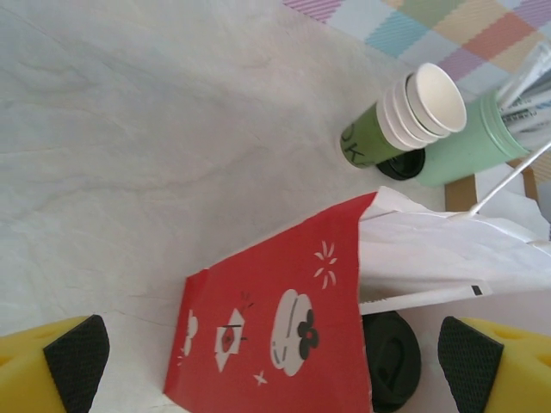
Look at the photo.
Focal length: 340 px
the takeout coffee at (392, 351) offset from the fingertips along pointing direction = 136 millimeters.
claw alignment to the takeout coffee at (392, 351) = 103 millimeters to the right, then 164 millimeters down.
